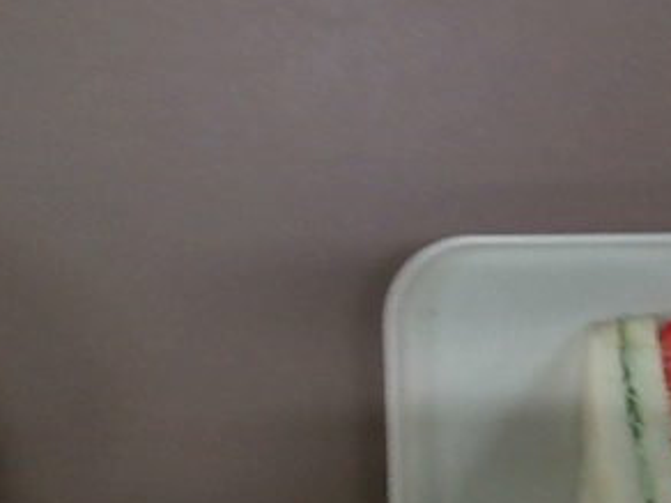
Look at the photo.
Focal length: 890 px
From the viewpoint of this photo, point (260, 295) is 36.7 cm away.
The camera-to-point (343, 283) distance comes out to 36.2 cm.
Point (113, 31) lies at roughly 36.3 cm from the camera.
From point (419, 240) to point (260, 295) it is 6.7 cm.
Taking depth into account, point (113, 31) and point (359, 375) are 16.6 cm apart.
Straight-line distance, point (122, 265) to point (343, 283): 8.8 cm.
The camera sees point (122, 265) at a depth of 37.4 cm.
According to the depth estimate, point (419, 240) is 35.5 cm from the camera.
